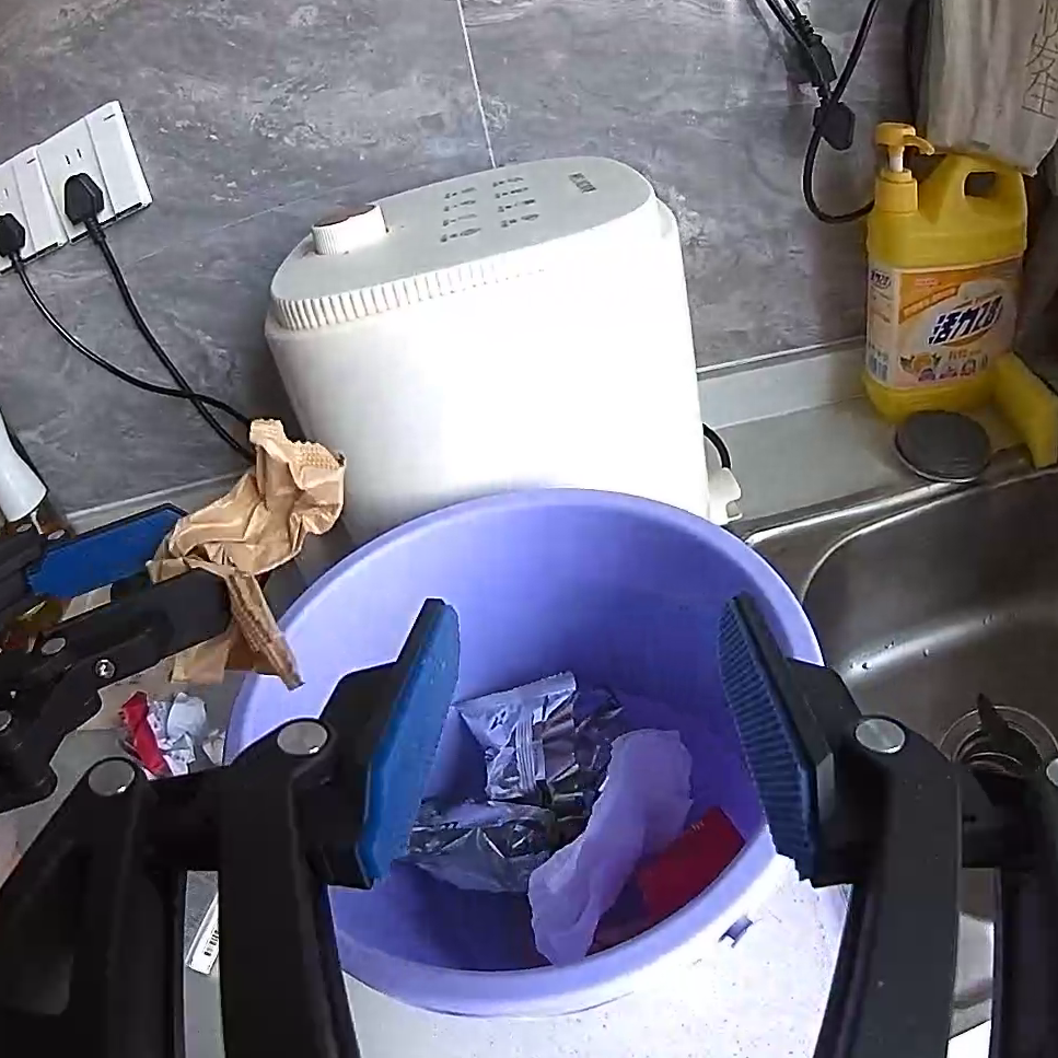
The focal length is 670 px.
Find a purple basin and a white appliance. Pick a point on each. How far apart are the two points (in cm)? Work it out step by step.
Purple basin: at (541, 562), depth ~ 28.1 cm
White appliance: at (497, 355), depth ~ 26.4 cm
Difference in the image plane ~ 8.7 cm
Depth difference = 28.1 - 26.4 = 1.7 cm
Straight-line distance = sqrt(difference in the image plane**2 + depth difference**2) = sqrt(8.7**2 + 1.7**2) = 8.9 cm
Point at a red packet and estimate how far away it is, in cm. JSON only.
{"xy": [688, 863], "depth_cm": 21.8}
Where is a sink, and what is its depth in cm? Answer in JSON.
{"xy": [1055, 617], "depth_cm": 48.2}
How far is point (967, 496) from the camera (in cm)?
45.1
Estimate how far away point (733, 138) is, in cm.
45.4
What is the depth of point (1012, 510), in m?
0.46
